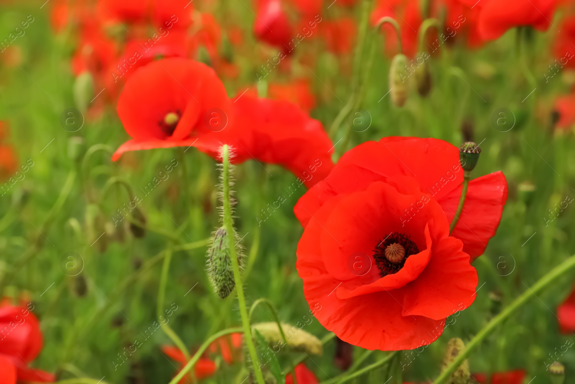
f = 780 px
> How wide is the dark flower center near (393, 253) where the fingers would close on it in millimeters? Don't use digits.
fourteen millimetres
> What depth would a depth sensor at the camera report for the green seed pod near (291, 337) in millimeters? Don't use digits.
two hundred sixty-five millimetres
> What's the real length of the green seed pod near (291, 337), longest dimension in millimeters? Don't use digits.
twenty-five millimetres
